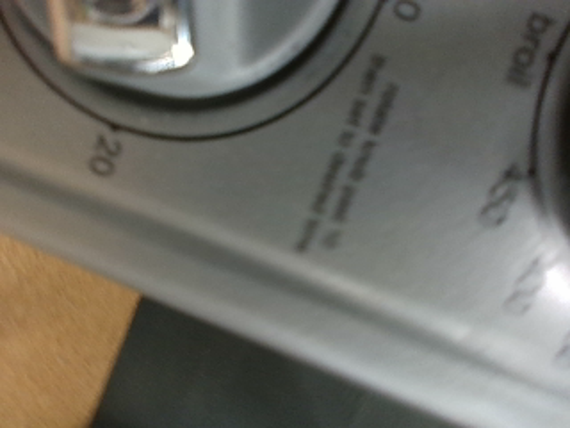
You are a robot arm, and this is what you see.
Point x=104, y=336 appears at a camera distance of 40 centimeters.
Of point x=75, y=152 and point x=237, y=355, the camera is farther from point x=237, y=355.
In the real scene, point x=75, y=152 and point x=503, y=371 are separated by 5 centimeters, point to point.
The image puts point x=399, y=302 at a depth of 6 centimeters.
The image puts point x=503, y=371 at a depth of 6 centimeters.
